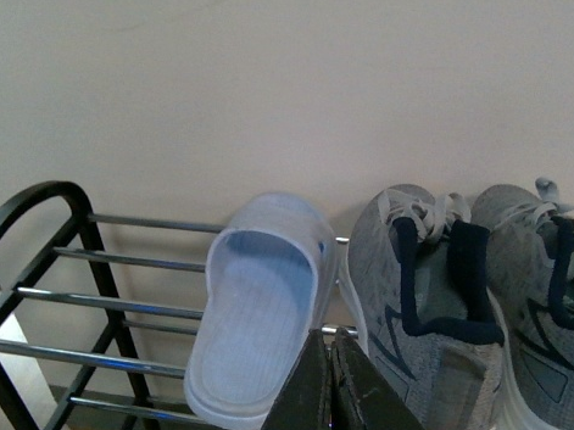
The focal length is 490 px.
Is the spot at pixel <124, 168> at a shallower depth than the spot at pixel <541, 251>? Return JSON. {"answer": false}
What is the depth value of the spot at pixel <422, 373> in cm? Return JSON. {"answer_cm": 24.5}
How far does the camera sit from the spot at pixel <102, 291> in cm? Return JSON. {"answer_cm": 59.2}
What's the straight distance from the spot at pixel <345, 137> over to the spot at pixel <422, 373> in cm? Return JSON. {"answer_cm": 27.6}
